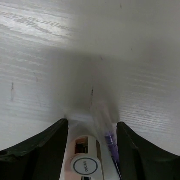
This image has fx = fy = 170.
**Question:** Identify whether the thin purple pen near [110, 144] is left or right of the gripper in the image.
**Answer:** right

